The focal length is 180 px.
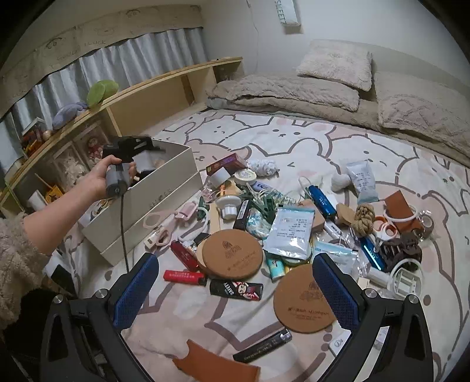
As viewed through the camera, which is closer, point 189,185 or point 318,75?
point 189,185

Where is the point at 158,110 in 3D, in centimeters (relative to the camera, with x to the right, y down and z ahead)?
(-51.7, -61.1, 101.0)

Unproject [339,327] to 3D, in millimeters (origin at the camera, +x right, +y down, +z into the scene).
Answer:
(137, 167, 171)

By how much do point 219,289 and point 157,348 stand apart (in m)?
0.141

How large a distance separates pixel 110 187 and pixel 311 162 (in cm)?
46.5

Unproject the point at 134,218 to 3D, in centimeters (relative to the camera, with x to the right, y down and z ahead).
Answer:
(-21.5, 3.4, 33.9)

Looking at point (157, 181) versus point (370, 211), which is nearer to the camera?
point (370, 211)

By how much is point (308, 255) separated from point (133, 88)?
3.051 ft

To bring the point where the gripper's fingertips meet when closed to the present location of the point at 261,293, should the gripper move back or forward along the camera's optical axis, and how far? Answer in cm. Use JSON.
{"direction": "forward", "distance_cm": 10.5}

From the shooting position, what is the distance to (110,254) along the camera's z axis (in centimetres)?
30.4

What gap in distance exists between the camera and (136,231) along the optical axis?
0.350 metres

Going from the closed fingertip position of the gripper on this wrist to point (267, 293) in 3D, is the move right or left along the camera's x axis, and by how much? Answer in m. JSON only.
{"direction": "right", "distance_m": 0.043}

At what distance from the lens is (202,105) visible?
1.087 metres

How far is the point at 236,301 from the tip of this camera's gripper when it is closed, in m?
0.153

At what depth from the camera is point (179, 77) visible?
102.0cm

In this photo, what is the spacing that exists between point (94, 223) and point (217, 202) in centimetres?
25.3

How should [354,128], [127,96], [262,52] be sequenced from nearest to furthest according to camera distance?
[354,128]
[127,96]
[262,52]

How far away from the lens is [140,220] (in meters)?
0.351

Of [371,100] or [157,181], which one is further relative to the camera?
[371,100]

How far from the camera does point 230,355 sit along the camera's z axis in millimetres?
175

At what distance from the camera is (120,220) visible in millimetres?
312

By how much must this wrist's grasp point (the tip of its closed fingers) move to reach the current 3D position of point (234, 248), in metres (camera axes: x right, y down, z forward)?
(-0.005, 0.038, 0.158)

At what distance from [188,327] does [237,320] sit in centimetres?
7.3

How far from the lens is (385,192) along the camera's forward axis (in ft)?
1.053

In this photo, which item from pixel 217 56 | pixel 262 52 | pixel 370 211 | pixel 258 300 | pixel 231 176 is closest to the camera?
pixel 258 300

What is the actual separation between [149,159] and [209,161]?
0.223 metres

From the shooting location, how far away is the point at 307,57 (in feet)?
2.209
